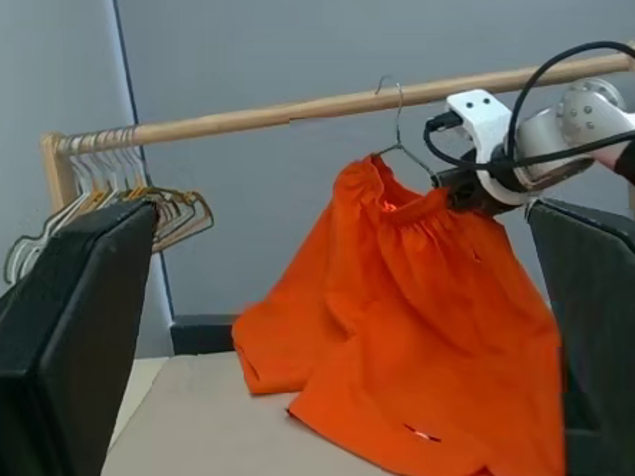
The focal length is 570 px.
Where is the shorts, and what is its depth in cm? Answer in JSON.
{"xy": [404, 331], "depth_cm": 57.5}
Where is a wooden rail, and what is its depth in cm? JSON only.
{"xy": [306, 111], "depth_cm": 64.6}
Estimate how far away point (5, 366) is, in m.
0.061
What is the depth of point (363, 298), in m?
0.613
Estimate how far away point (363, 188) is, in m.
0.624
